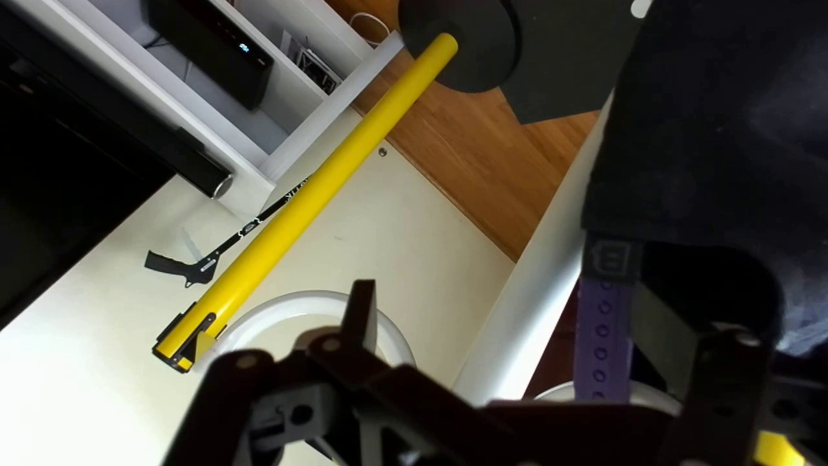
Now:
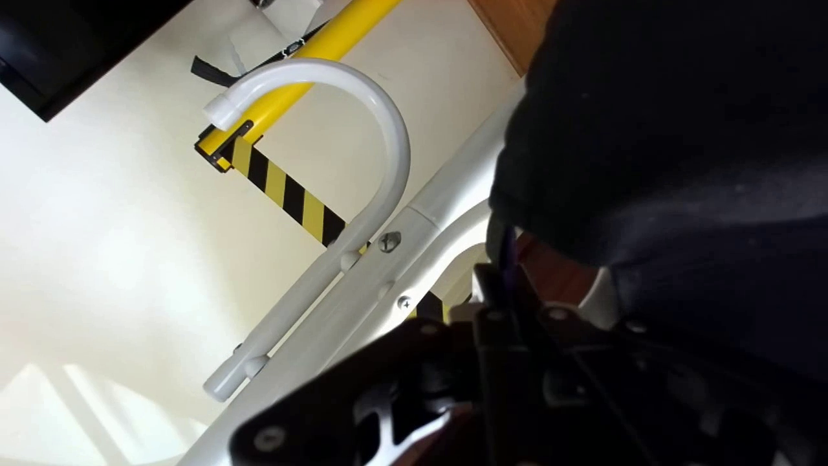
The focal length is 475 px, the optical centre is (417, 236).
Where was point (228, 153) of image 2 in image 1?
[190, 351]
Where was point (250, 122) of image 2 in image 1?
[212, 314]
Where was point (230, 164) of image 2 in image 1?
[192, 363]
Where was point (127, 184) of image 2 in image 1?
[71, 396]
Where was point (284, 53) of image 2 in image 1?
[241, 234]
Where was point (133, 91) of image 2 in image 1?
[81, 294]
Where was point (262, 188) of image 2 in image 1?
hidden
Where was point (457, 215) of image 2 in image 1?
hidden
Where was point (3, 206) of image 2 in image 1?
out of view
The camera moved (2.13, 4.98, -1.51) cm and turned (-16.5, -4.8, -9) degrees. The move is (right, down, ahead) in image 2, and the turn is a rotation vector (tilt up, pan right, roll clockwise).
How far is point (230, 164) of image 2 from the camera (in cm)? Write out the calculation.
Match in image 1: (192, 363)
Lens distortion: small
Without the rotation = (192, 363) rotated by (16.5, 4.8, 9) degrees = (238, 191)
Shift in y = 191 - 164 = 27 px
Pixels from centre = 191 - 236 = -45 px
Depth = (focal length · move down - pixels from centre · move ahead) / shift = (475 · 4.98 - (-45) · (-1.51)) / 27 = (2365.5 - 67.95) / 27 = 2297.55 / 27 = 85.1 cm
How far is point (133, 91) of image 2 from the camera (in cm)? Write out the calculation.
Match in image 1: (81, 294)
Lens distortion: small
Without the rotation = (81, 294) rotated by (16.5, 4.8, 9) degrees = (137, 108)
Shift in y = 108 - 91 = 17 px
Pixels from centre = 108 - 236 = -128 px
Depth = (focal length · move down - pixels from centre · move ahead) / shift = (475 · 4.98 - (-128) · (-1.51)) / 17 = (2365.5 - 193.28) / 17 = 2172.22 / 17 = 127.8 cm
